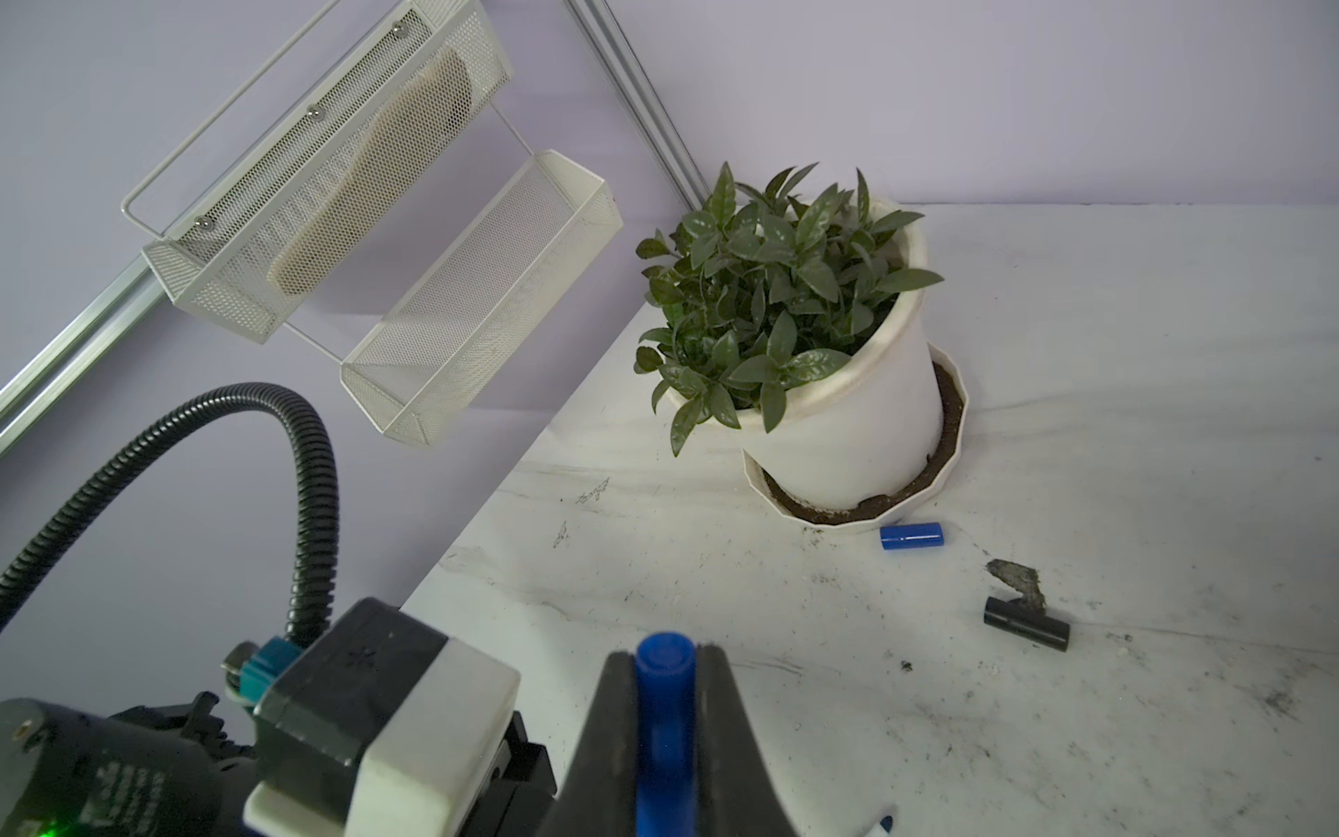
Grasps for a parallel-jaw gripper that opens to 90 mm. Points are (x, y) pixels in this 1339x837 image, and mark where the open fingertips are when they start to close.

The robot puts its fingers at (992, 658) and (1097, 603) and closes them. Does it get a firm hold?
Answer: No

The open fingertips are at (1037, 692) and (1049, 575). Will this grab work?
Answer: Yes

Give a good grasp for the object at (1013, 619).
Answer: [[1020, 662], [1032, 591]]

